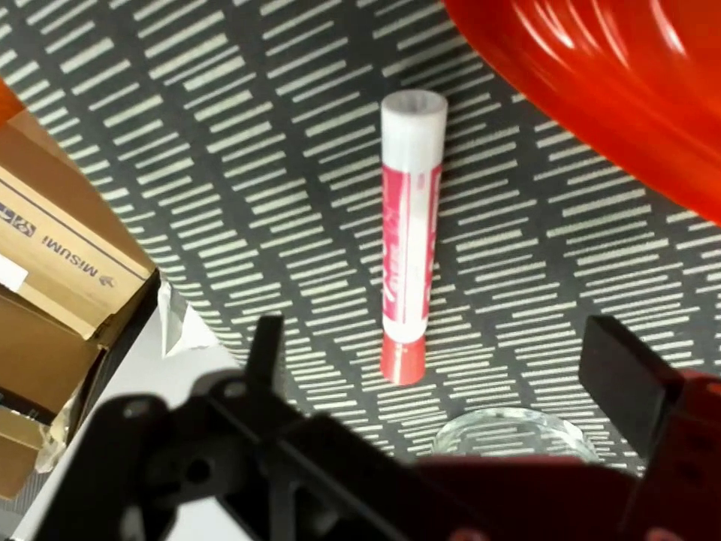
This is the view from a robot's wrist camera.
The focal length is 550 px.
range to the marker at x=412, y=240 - 17 cm.
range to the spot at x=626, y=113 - 15 cm.
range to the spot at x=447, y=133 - 16 cm.
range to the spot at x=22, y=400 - 80 cm.
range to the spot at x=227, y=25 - 15 cm.
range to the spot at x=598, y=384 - 15 cm.
